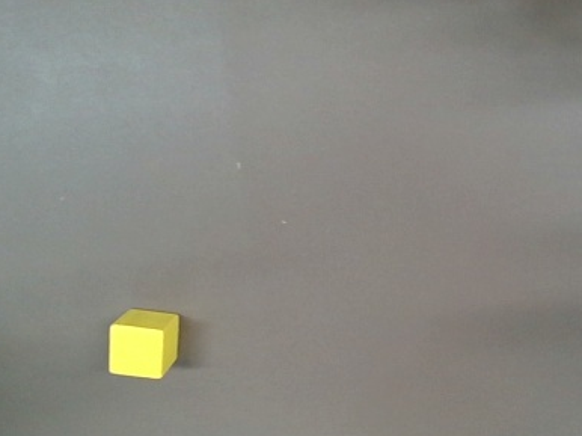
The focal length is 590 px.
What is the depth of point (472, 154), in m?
0.549
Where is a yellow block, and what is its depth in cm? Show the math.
Location: (143, 344)
Edge pixels: (109, 340), (178, 347)
Span in the image = √((178 - 109)² + (347 - 340)²) = 69 px
Actual span ≈ 6.4 cm
Distance = focal length · actual span / span in the image = 590 · 6.4 / 69 = 54.7 cm
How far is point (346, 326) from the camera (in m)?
0.588
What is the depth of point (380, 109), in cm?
53.8
